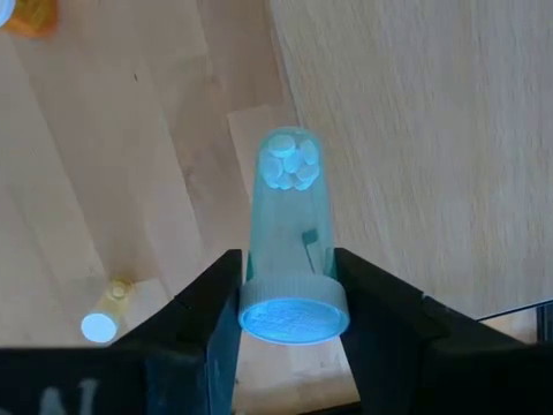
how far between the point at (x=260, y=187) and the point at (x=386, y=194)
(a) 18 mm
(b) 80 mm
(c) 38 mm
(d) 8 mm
b

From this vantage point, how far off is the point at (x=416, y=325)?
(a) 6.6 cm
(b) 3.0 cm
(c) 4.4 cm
a

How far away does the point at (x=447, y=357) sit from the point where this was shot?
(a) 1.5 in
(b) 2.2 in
b

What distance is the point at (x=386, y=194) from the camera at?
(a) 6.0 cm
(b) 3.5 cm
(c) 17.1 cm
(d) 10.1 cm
c

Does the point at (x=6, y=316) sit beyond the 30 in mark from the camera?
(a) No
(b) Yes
a

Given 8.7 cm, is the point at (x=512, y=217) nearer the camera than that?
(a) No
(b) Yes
a

